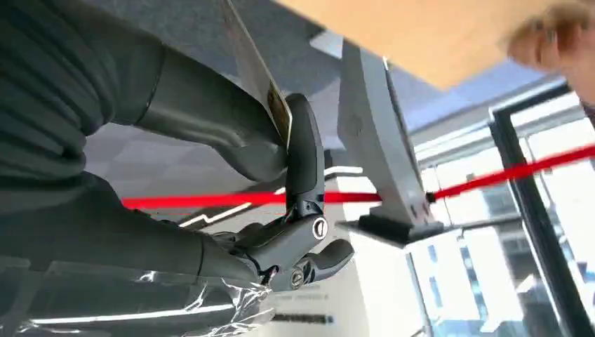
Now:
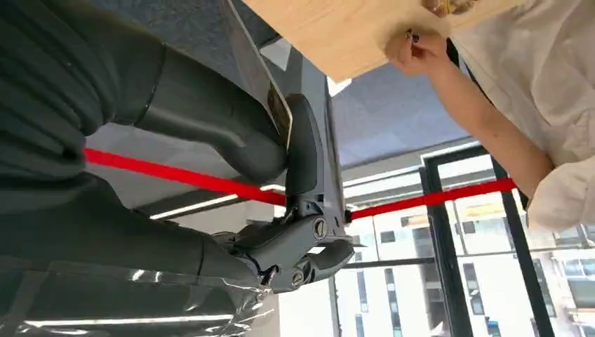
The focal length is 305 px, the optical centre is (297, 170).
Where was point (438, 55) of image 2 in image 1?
[588, 46]
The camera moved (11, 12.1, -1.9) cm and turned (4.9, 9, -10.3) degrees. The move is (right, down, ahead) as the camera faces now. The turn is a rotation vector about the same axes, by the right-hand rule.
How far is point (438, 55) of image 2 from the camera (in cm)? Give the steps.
In image 1: (588, 46)
Lens distortion: small
Without the rotation = (588, 46) rotated by (-4.9, -9, 10.3) degrees = (515, 130)
Shift in x = 515 - 438 = 77 px
Pixels from centre = 515 - 297 = 218 px
Depth = (focal length × move right - pixels from centre × move ahead) / shift = (305 × 11 - 218 × (-1.9)) / 77 = (3355 - (-414.2)) / 77 = 3769.2 / 77 = 49.0 cm
